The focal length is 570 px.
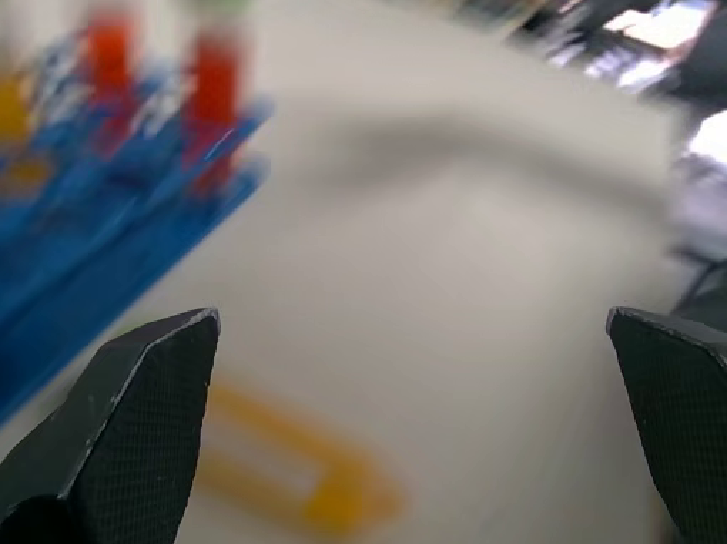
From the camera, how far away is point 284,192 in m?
0.330

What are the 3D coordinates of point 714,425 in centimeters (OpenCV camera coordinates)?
(4.5, 2.0, 7.1)

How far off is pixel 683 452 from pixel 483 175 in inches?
13.39

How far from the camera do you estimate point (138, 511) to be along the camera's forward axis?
2.62 inches

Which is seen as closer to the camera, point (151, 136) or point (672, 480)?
point (672, 480)

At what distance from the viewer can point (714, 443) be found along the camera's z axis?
0.233 feet

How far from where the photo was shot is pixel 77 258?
0.206 meters

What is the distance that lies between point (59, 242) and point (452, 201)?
0.236 meters

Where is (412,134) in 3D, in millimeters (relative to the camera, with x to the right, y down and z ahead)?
(37, -104, 426)

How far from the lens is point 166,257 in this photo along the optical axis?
25.7 centimetres

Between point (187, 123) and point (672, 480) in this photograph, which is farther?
point (187, 123)

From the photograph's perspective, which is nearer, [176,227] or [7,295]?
[7,295]

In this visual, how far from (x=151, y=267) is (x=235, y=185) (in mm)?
79

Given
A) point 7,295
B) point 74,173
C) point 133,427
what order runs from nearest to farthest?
point 133,427 → point 7,295 → point 74,173

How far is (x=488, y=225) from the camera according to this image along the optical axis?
353 mm

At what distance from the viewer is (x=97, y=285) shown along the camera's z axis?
0.226m

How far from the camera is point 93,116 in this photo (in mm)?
271

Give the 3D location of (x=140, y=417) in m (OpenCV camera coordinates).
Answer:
(-0.027, 0.018, 0.068)

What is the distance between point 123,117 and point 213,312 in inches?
8.48

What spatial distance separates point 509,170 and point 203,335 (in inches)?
14.21

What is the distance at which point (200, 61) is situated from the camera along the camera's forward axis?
261 millimetres

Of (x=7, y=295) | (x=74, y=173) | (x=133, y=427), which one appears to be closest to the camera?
(x=133, y=427)
